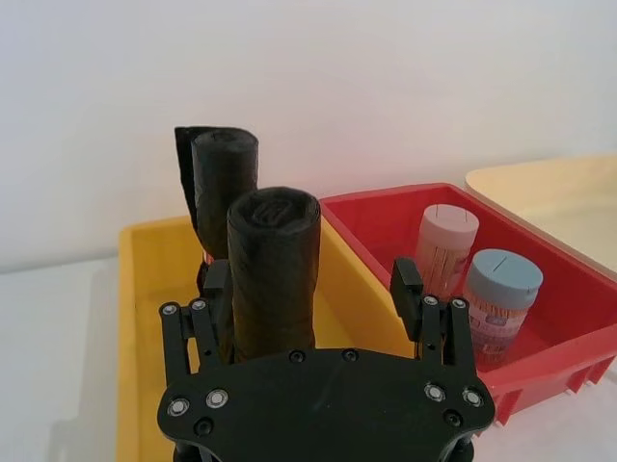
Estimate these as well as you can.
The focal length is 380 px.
### What's the range from the camera to the spot at pixel (491,307)? Measure in meters.
0.301 meters

### The spot at pixel (61,294): more than 0.2 meters from the lens or not?
yep

### By how much does the camera's distance to the spot at pixel (600,226) exceed its distance to the spot at pixel (373,108)? Measure in meters.
0.157 meters

### Of the spot at pixel (292,116) and the spot at pixel (570,161), which one is farther from the camera?
the spot at pixel (570,161)

### How far does the spot at pixel (552,29) lie from the point of view of this shot? Measure in meters.
0.493 meters

